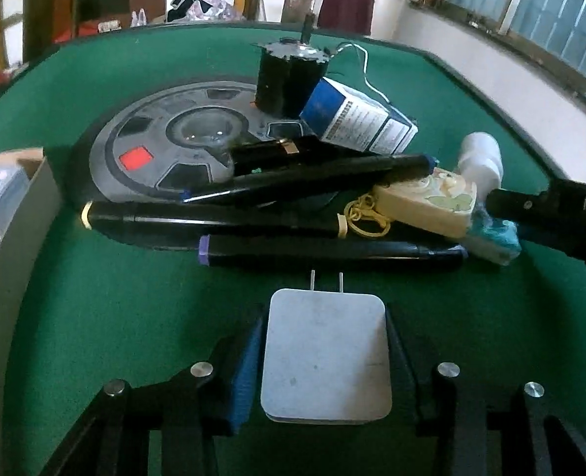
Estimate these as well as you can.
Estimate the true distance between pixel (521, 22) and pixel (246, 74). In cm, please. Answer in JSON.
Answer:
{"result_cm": 145.1}
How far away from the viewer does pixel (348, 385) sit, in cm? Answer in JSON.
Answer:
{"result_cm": 9.0}
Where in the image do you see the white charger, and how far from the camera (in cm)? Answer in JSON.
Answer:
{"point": [326, 359], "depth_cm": 9.6}
